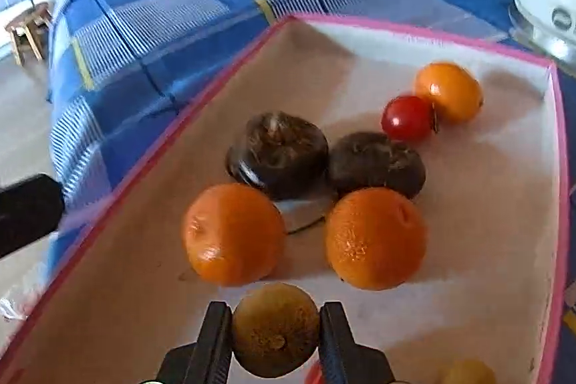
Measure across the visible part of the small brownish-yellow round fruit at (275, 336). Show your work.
True size ≈ 2.7 cm
Endpoints: (275, 283), (275, 378)
Apparent size = 378 - 283 = 95 px
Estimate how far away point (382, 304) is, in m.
0.158
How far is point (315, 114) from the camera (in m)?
0.237
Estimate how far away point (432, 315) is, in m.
0.151
